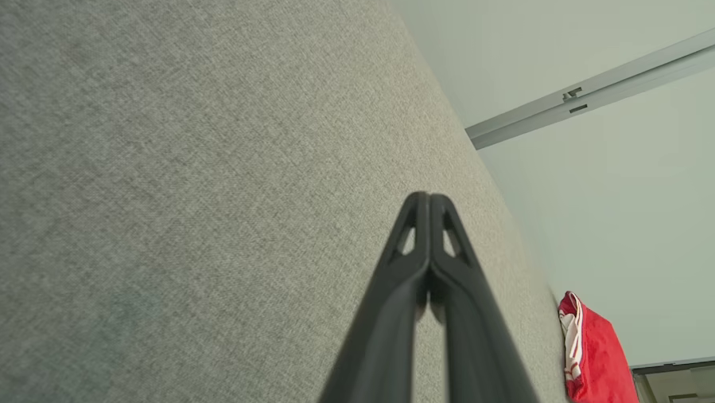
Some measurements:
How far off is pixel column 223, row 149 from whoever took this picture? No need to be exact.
176 mm.
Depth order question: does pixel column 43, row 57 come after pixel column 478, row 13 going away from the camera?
No.
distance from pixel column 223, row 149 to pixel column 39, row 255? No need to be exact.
73 mm.
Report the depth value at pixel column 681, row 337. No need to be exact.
970 mm.
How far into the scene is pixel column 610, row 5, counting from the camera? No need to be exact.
564 mm.
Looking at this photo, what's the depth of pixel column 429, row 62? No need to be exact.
717 mm.
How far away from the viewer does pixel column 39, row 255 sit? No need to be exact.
125 mm.
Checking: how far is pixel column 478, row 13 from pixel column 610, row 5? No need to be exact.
215 mm.
